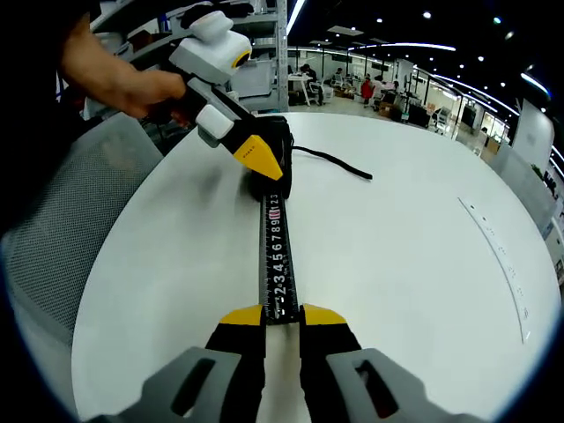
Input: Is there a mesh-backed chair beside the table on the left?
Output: Yes, a grey mesh chair is beside the table on the left.
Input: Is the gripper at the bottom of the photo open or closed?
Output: It is nearly closed, with its fingertips pinching the end of the black tape.
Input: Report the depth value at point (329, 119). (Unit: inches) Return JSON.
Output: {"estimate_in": 19.1}
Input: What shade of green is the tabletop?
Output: The tabletop isn't green; it is white.
